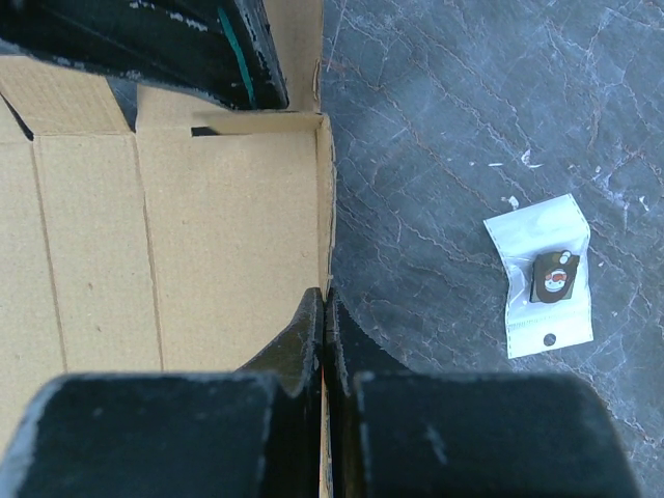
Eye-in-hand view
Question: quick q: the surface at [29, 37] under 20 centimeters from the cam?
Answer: Yes.

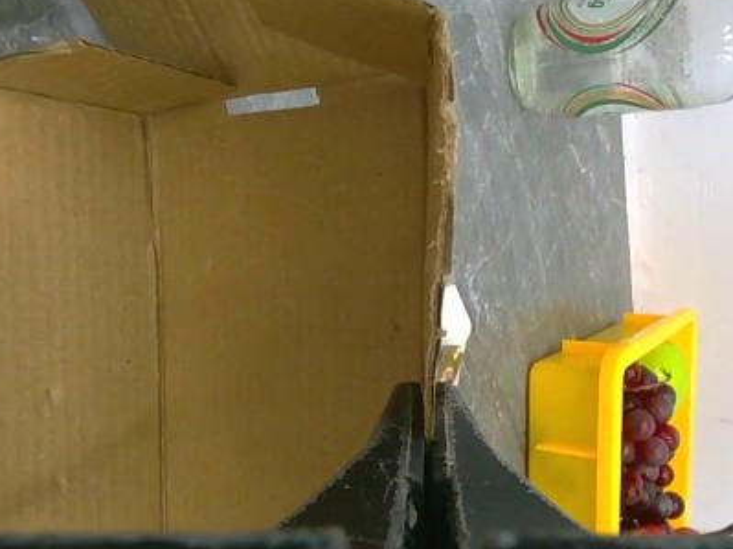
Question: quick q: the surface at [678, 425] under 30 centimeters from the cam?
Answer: No.

